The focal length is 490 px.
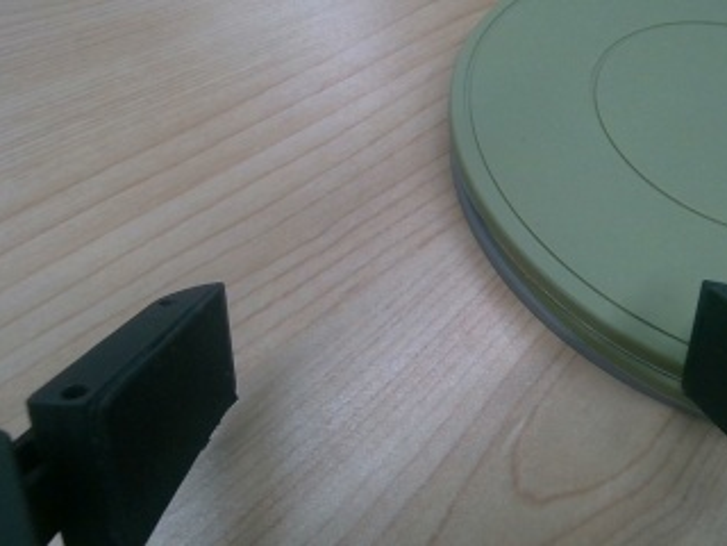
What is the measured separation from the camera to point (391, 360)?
0.373 feet

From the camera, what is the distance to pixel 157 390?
0.068 metres

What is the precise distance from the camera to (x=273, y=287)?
125 mm

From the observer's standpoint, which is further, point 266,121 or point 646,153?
point 266,121

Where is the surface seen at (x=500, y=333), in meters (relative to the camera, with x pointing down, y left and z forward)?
(0.014, -0.033, 0.116)

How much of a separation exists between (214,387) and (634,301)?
3.22 inches

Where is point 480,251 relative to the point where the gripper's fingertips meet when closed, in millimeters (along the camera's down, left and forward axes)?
(-13, -12, 15)

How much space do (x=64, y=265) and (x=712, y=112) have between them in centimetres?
17.3

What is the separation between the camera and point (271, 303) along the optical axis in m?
0.123

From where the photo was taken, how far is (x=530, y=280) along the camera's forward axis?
0.375ft

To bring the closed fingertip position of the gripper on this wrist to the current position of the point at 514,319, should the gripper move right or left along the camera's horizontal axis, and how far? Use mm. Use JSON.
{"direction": "right", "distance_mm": 18}

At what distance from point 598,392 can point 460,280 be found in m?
0.041

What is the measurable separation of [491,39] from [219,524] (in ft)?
0.476

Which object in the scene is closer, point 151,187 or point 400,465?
point 400,465

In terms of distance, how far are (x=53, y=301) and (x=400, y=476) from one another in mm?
93

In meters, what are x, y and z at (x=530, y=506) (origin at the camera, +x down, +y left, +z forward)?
(0.047, -0.034, 0.097)

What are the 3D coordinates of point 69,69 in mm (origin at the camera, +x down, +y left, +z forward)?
(-67, 96, 169)

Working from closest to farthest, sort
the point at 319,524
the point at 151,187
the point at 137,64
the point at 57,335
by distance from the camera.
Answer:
the point at 319,524 → the point at 57,335 → the point at 151,187 → the point at 137,64

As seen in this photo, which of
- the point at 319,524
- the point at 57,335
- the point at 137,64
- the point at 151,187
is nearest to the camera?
the point at 319,524

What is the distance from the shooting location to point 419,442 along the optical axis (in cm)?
10.4

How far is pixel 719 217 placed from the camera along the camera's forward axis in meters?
0.101

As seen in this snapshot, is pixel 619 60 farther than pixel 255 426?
Yes

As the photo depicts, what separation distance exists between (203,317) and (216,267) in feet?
0.168

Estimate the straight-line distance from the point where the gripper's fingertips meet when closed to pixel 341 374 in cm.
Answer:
2.8

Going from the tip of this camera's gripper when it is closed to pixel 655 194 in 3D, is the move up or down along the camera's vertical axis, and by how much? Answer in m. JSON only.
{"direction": "up", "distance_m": 0.025}

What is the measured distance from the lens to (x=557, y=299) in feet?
0.359

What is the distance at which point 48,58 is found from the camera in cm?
17.2
